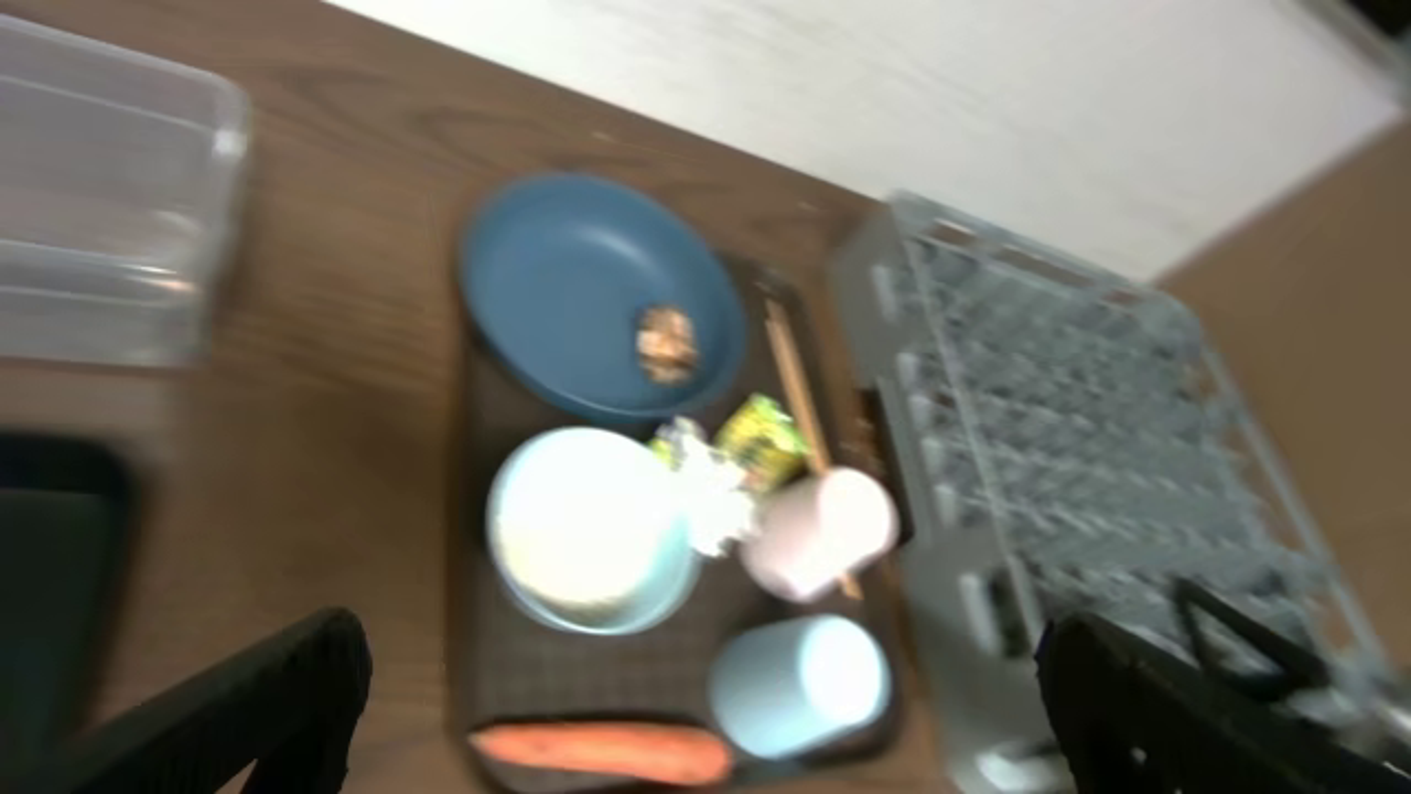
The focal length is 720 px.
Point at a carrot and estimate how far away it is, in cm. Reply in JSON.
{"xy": [669, 753], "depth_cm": 37.3}
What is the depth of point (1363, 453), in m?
0.794
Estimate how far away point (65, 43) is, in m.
0.328
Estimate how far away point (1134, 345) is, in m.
0.818
